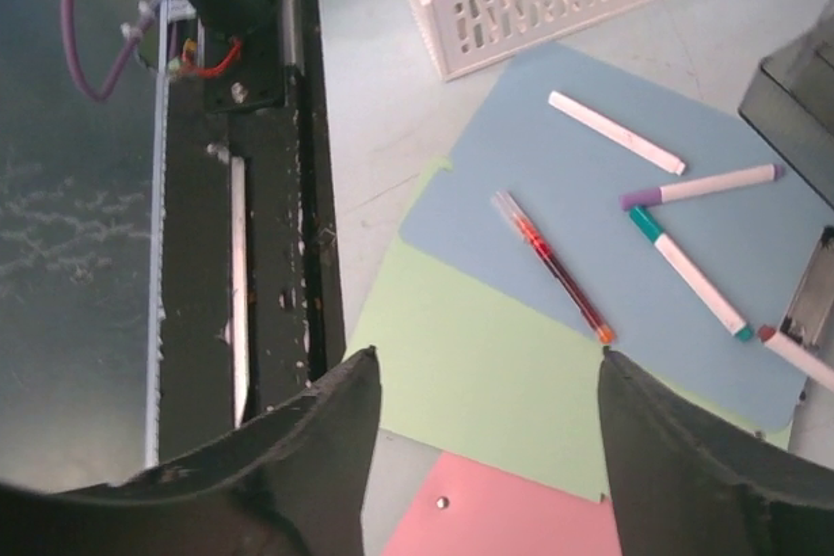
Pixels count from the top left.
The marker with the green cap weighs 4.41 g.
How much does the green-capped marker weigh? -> The green-capped marker weighs 4.41 g.
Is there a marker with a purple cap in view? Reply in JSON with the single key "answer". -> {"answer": "yes"}
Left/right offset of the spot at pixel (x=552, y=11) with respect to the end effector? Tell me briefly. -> Something like 2.0 in to the right.
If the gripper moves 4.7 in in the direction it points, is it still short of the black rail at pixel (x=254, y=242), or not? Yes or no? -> yes
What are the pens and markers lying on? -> Coloured sheets on a pale tabletop
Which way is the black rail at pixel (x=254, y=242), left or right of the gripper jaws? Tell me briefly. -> Looks like left.
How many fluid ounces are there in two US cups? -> There are 16 US fluid ounces in two US cups.
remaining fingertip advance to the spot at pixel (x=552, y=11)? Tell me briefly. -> Estimated 15.7 in.
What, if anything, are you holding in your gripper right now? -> My gripper is open and isn't holding anything.
